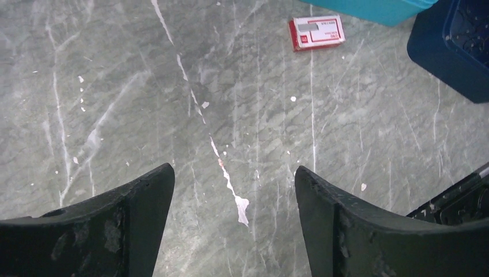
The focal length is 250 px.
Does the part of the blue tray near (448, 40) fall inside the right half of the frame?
yes
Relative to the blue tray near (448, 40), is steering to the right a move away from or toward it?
toward
